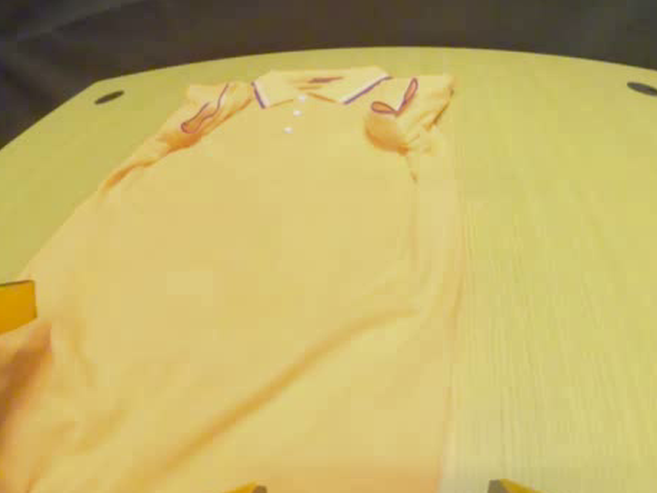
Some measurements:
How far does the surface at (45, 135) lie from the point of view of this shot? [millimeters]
594
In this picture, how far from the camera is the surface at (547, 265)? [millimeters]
254
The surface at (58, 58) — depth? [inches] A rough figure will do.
32
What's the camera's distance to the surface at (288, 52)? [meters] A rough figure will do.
0.75
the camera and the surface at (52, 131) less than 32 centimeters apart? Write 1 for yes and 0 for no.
0
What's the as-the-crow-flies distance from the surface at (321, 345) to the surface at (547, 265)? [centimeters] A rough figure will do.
15
